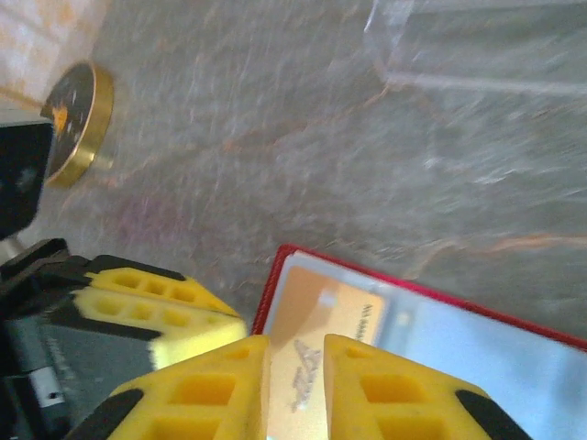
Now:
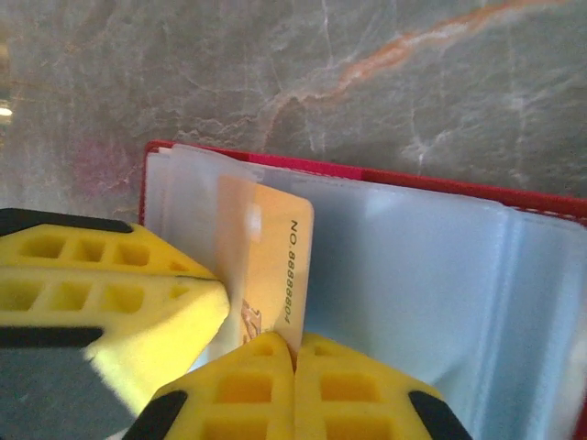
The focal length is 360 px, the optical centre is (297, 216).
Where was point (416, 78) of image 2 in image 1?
[551, 261]
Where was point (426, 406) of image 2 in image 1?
on the gripper
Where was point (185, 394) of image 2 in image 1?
on the gripper
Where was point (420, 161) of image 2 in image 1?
[549, 312]
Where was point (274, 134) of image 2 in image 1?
[431, 265]
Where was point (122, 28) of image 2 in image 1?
[292, 151]
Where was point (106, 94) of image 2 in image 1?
[261, 191]
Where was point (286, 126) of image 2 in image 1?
[442, 262]
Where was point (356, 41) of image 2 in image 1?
[508, 226]
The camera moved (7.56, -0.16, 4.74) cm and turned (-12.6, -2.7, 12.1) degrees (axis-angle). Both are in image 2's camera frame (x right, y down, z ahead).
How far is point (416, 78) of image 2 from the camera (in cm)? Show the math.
In image 1: (551, 261)
Lens distortion: small
With the camera's turn undone = (551, 261) rotated by (12.6, 2.7, -12.1) degrees = (576, 123)
Parallax in x = 576 - 416 = 160 px
Pixels from centre = 576 - 297 = 279 px
Depth = (focal length * move right - pixels from centre * move ahead) / parallax = (360 * 7.56 - 279 * 4.74) / 160 = (2721.6 - 1322.46) / 160 = 1399.14 / 160 = 8.7 cm
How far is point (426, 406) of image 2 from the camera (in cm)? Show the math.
In image 1: it moves with the camera, so can't triangulate
Depth by eye: about 5.9 cm
